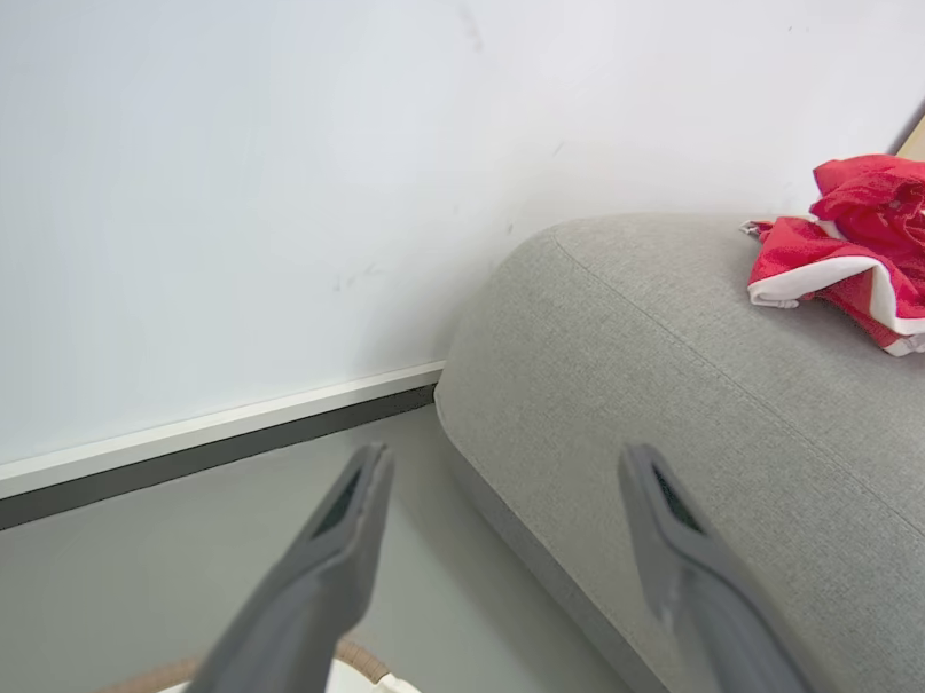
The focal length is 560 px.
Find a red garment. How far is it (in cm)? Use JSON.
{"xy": [875, 261], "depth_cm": 37.8}
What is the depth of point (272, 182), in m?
0.429
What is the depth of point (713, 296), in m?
0.438
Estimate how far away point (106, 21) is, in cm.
30.1
